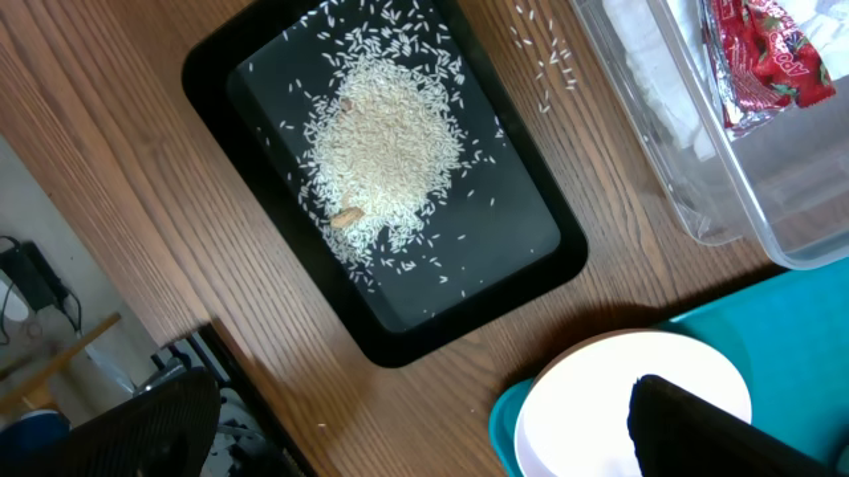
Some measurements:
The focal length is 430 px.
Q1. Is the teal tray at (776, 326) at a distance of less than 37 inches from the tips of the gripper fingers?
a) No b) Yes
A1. b)

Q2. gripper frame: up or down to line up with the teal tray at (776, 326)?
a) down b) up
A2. a)

